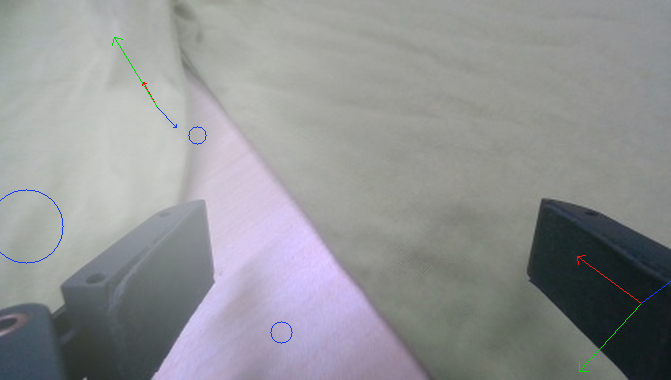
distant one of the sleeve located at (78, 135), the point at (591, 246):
sleeve located at (78, 135)
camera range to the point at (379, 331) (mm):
108
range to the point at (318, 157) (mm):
135
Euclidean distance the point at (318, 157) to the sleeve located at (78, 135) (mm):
100
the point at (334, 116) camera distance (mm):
144
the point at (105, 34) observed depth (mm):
167
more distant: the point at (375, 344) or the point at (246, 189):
point at (246, 189)
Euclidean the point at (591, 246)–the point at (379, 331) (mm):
64
